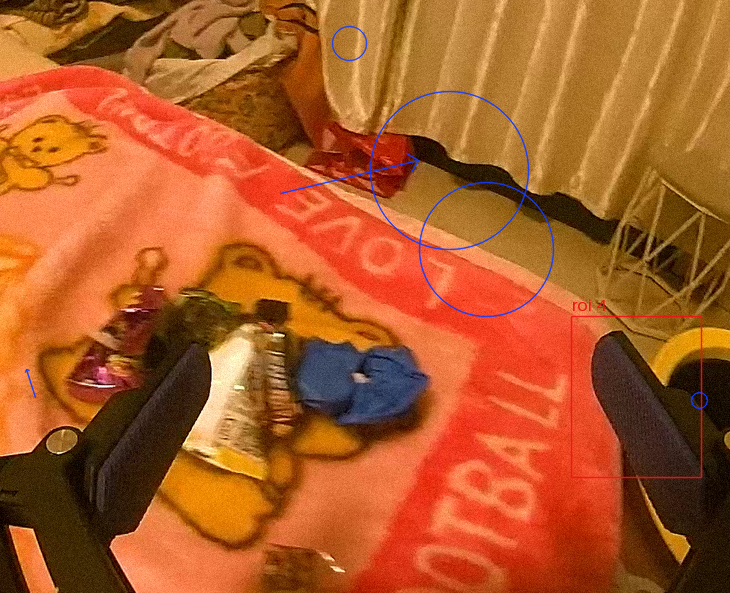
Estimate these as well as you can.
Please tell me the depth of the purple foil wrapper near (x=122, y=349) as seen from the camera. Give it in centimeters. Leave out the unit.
23.0
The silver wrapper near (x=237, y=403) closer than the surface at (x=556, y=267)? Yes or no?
Yes.
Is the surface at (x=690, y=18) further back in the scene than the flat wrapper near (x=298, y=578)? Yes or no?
Yes.
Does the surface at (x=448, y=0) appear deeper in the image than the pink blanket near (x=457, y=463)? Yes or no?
Yes.
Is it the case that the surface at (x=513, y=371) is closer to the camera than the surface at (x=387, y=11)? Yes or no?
Yes.
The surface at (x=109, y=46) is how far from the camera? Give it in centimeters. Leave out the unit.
122.7
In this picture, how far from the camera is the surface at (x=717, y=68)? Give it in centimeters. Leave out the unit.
91.7
